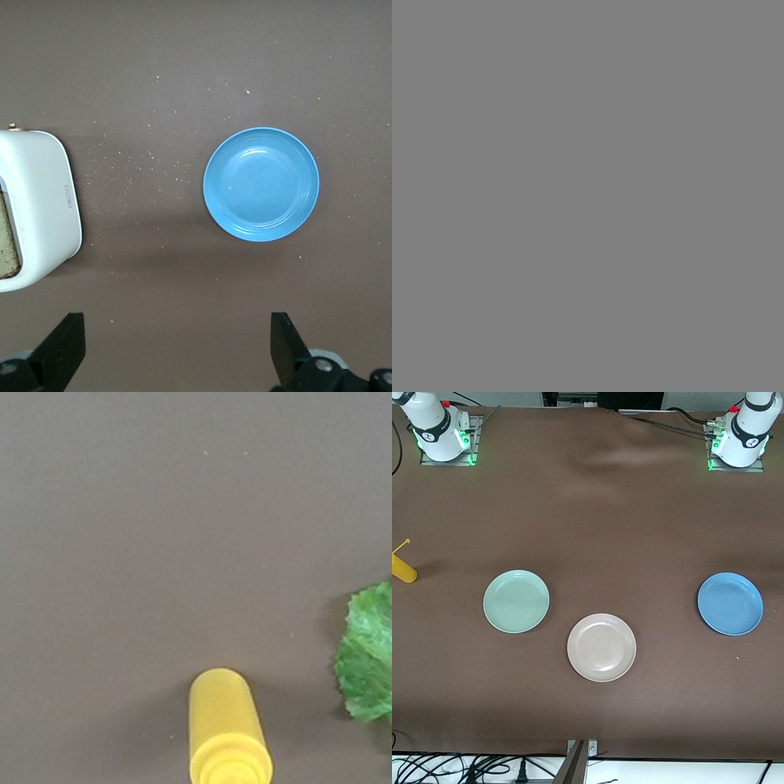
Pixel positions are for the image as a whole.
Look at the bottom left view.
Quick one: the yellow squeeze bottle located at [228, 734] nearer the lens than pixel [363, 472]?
yes

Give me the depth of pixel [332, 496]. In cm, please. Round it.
about 49 cm

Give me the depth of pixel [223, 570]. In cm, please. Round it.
about 50 cm

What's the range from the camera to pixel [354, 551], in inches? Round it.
about 20 in

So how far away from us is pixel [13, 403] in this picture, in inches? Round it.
about 19 in

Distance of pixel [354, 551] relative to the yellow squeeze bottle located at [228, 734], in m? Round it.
about 0.19 m

